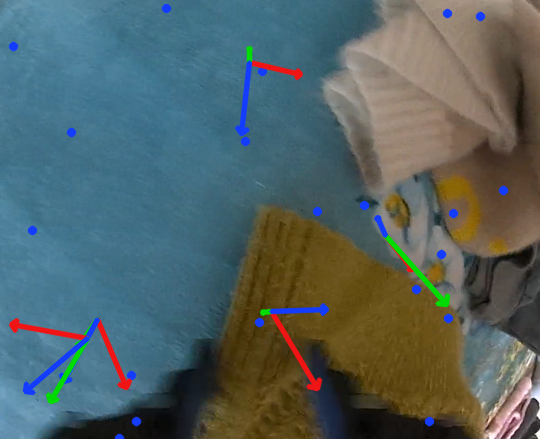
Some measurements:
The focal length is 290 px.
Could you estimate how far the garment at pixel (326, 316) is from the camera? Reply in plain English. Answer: The distance from the camera to the garment at pixel (326, 316) is 117 millimeters.
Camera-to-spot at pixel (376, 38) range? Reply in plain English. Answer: Relative to the camera, the spot at pixel (376, 38) sits at a depth of 106 millimeters.
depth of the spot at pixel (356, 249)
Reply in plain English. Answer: The spot at pixel (356, 249) is at a depth of 124 millimeters.
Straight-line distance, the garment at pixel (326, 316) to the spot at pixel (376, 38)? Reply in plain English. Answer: A string stretched from the garment at pixel (326, 316) to the spot at pixel (376, 38) would measure 127 millimeters.
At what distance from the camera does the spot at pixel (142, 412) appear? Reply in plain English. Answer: The picture puts the spot at pixel (142, 412) at a depth of 61 millimeters.
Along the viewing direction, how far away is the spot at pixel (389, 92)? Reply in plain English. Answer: Looking through the camera, the spot at pixel (389, 92) is about 112 millimeters away.
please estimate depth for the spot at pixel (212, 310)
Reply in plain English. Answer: The distance between the lens and the spot at pixel (212, 310) is 111 millimeters.
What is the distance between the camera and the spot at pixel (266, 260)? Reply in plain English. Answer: The spot at pixel (266, 260) has a depth from the camera of 110 millimeters.
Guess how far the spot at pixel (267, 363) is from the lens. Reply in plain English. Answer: The spot at pixel (267, 363) appears at a camera distance of 107 millimeters.
